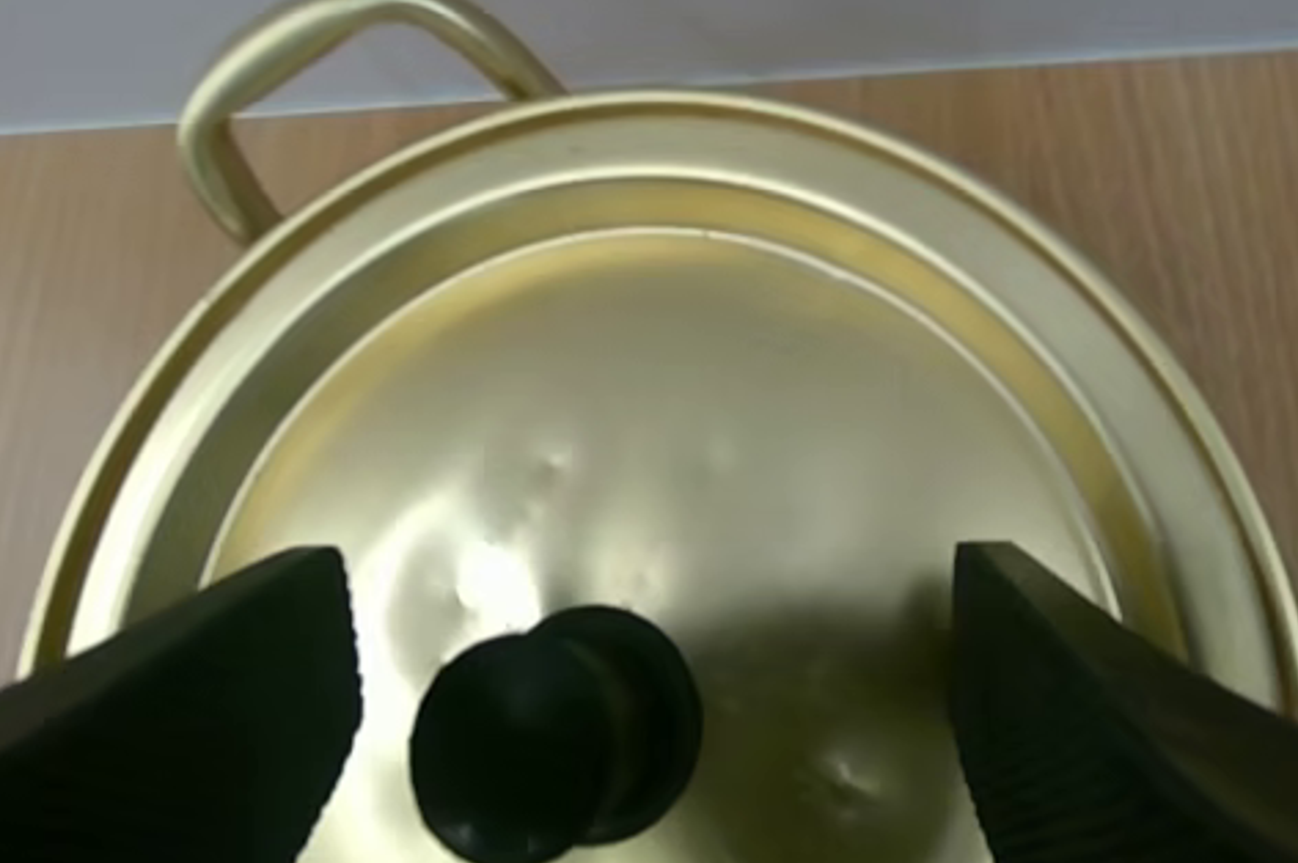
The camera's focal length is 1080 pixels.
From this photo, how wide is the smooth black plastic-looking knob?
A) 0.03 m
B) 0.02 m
A) 0.03 m
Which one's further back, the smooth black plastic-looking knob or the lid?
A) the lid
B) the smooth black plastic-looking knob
A) the lid
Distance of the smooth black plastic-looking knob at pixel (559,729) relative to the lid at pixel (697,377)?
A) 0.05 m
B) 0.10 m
A) 0.05 m
